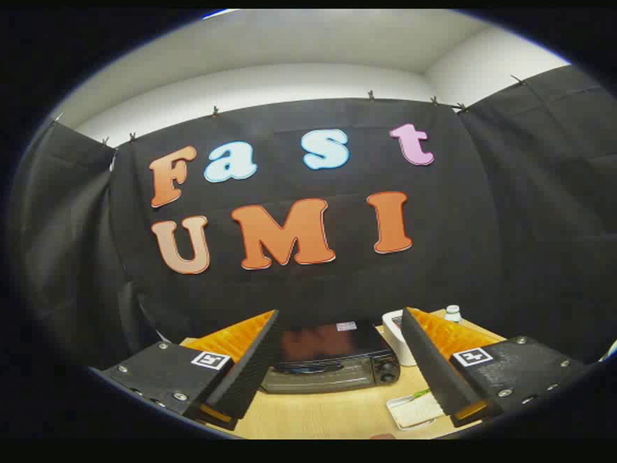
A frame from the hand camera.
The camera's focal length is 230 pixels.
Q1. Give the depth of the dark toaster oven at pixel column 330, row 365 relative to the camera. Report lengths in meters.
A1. Its depth is about 0.407 meters.

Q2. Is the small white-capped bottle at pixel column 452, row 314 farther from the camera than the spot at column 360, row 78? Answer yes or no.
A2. no

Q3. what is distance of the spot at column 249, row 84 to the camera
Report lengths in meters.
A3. 1.487 meters from the camera.

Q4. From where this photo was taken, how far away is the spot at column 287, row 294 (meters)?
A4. It's roughly 0.904 meters from the lens.

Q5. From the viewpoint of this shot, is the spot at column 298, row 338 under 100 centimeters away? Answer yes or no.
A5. yes

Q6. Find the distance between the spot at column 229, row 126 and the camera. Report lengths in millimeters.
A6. It's roughly 935 millimeters from the lens.

